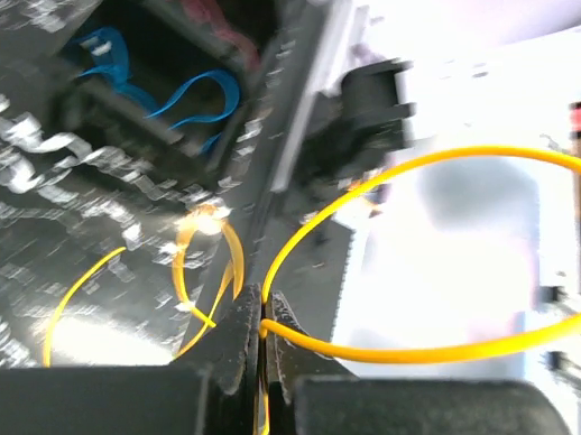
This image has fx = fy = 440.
**Is the point at x=243, y=117 less than 900 millimetres out from the lens? Return a boolean.**
true

**I need to know which is nearer the camera, the point at x=543, y=275 or the point at x=94, y=258.**
the point at x=94, y=258

**How far is the point at x=95, y=294 from where the picture was taken? No need to be exact.**
approximately 367 millimetres

**When you look at this photo, can you tell me which of the two, the point at x=255, y=150 or the point at x=93, y=196, is positioned farther away from the camera that took it?**
the point at x=255, y=150

**From the camera's point of view, is the point at x=205, y=24 more than 1000 millimetres away? Return a boolean.**
false

**In three-dimensional space, how far apart are the point at x=243, y=117 and the point at x=543, y=275? No need to be exact.**
approximately 580 millimetres

**Could you work out the distance between the point at x=95, y=294 and the point at x=94, y=258? No need to be exact.**
approximately 32 millimetres

**Calculate the distance from the point at x=255, y=150 to the point at x=93, y=196. No need to be exact.**
approximately 196 millimetres

